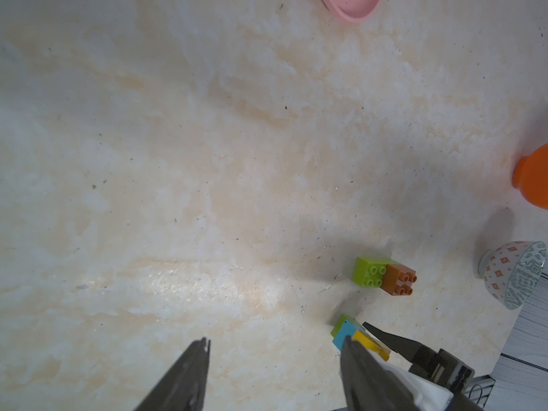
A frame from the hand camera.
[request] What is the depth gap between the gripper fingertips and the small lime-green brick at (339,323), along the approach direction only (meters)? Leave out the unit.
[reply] 0.15
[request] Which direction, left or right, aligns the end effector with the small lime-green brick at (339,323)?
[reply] right
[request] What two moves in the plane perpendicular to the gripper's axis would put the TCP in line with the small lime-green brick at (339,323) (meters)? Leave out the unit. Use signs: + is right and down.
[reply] 0.09, 0.17
